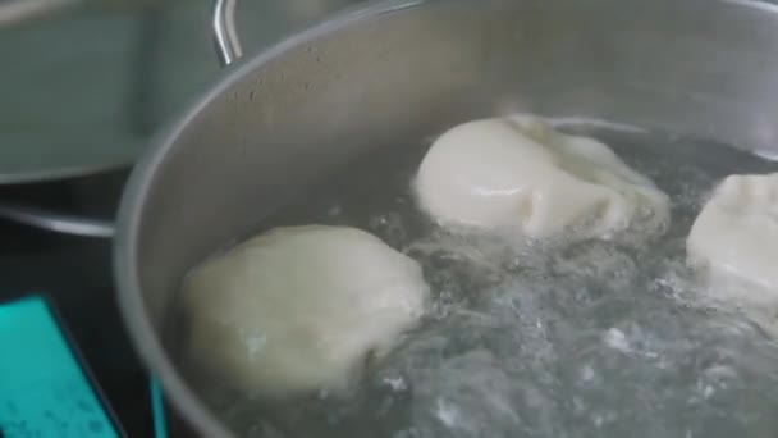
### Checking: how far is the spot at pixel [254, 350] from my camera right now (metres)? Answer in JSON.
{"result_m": 0.441}

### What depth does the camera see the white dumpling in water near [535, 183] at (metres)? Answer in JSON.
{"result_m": 0.481}

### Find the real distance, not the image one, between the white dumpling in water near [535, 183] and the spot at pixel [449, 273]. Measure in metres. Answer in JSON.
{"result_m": 0.037}

